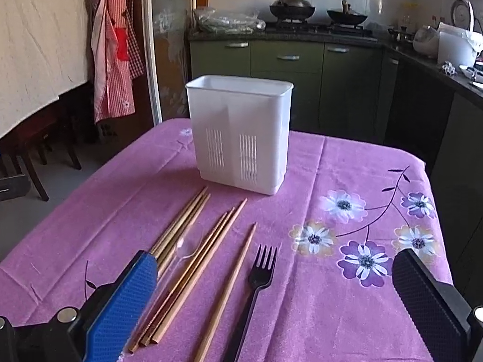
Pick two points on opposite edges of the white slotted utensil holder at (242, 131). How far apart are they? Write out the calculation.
Physical size ≈ 16.8 cm
Edge pixels: (231, 186), (240, 76)
Size in pixels = √((240 - 231)² + (186 - 76)²) = 110 px
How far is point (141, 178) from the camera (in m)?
0.461
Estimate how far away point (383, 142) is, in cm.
178.1
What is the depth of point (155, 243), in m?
0.345
